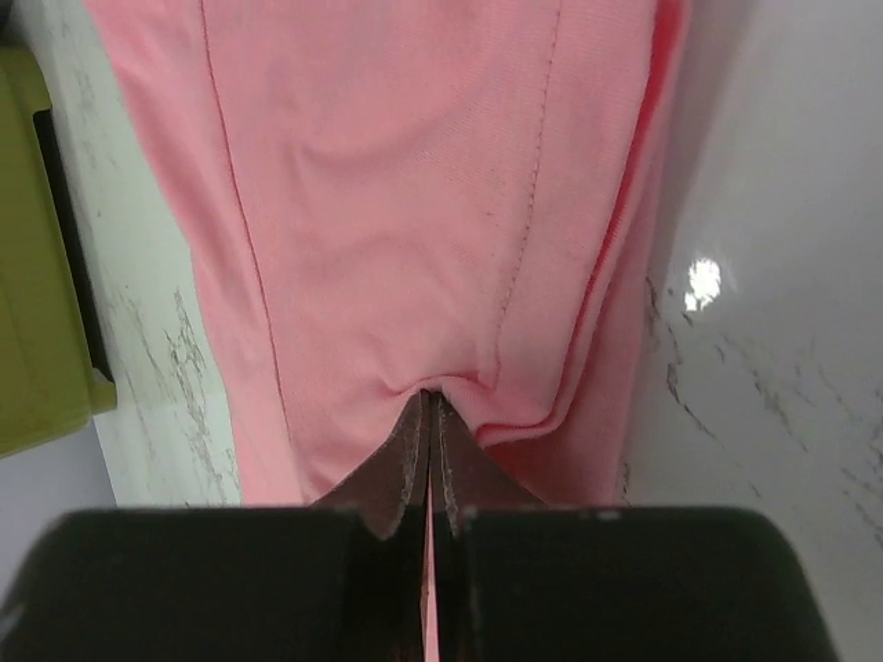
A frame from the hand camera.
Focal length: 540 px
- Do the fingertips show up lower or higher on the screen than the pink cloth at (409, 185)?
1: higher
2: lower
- 2
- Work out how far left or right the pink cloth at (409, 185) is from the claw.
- 0.2 inches to the left
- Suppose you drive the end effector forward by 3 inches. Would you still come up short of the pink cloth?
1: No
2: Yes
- 1
